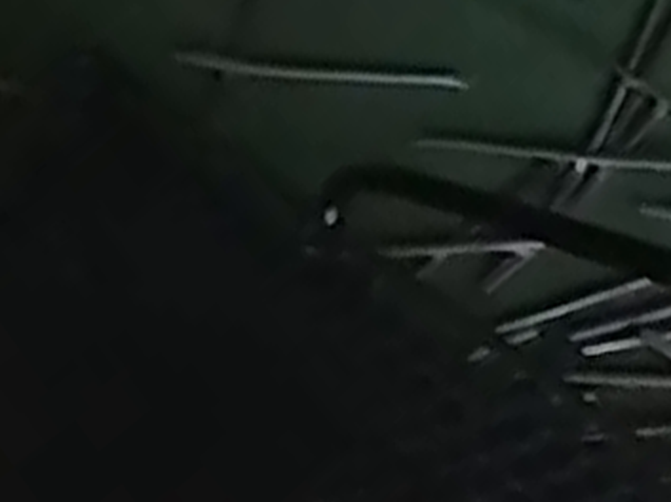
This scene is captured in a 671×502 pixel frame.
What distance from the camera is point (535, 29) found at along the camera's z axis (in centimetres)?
54.0

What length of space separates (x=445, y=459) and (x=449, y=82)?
0.456ft

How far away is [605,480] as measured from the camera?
0.471 meters

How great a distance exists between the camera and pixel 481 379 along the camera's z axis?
481 millimetres

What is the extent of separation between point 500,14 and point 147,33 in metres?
0.130

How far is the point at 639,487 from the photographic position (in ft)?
1.539

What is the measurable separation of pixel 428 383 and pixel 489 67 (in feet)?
0.406

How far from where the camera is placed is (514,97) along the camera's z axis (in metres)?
0.525

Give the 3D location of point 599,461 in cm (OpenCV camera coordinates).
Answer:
(8.4, 6.7, 47.3)

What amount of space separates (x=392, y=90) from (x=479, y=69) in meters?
0.034

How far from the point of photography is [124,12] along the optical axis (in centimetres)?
52.8

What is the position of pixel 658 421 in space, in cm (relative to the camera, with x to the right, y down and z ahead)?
(10.4, 5.5, 47.7)

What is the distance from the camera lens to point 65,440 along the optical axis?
47.8 cm

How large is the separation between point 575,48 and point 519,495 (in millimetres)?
167

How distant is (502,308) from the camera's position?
48.9 cm

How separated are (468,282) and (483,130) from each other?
6.0 centimetres

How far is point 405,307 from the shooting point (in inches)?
19.12

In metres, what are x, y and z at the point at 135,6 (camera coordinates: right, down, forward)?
(-0.072, -0.088, 0.530)
